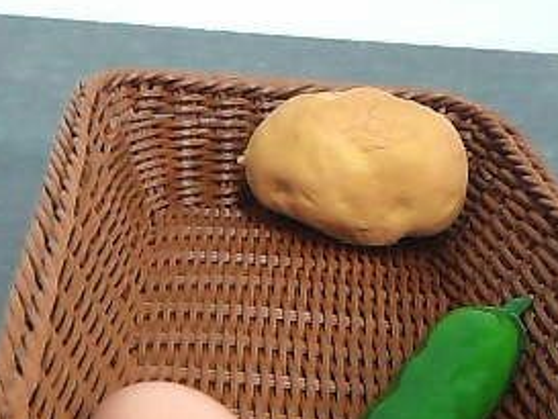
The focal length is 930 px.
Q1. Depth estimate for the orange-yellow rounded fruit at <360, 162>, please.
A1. Around 38.3 cm.

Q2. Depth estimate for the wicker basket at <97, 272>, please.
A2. Around 31.8 cm.

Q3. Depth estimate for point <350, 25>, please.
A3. Around 75.9 cm.

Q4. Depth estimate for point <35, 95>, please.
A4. Around 57.1 cm.

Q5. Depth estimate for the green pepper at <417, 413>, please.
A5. Around 27.8 cm.

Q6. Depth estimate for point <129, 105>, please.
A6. Around 42.4 cm.

